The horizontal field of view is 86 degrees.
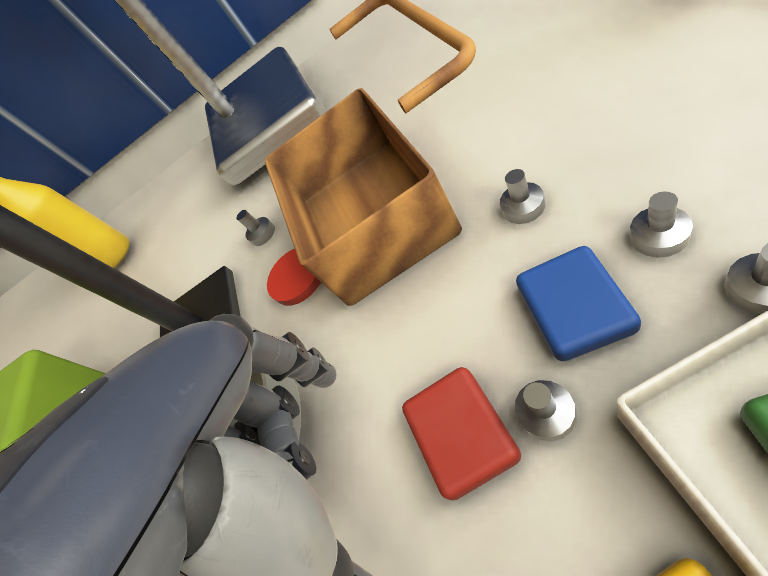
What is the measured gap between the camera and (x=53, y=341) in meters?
0.48

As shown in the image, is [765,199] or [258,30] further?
[258,30]

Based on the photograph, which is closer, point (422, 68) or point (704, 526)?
point (704, 526)

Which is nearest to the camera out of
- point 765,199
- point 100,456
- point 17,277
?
point 100,456

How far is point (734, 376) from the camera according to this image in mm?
180

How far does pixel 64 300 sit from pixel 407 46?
1.696ft

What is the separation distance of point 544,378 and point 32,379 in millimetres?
359

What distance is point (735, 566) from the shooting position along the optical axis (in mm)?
154

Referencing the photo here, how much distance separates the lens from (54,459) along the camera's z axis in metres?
0.07

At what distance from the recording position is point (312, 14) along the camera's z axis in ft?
2.22

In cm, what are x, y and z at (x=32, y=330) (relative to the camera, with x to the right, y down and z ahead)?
(-44.3, 5.4, 52.0)

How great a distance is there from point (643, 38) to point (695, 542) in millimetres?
324

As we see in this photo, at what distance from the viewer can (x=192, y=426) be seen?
9.0 cm

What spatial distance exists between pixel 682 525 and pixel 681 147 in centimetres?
20.6

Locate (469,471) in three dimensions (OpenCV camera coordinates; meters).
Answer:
(0.041, 0.087, 0.196)

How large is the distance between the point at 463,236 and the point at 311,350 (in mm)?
142

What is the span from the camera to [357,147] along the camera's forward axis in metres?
0.37

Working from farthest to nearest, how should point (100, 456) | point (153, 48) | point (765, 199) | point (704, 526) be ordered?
point (153, 48) > point (765, 199) > point (704, 526) > point (100, 456)

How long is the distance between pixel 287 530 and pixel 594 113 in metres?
0.31

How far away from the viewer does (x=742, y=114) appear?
9.46 inches

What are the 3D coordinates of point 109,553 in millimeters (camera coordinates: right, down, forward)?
(-42, 40, 63)

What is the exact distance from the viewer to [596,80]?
0.997ft

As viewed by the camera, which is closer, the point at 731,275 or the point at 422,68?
the point at 731,275
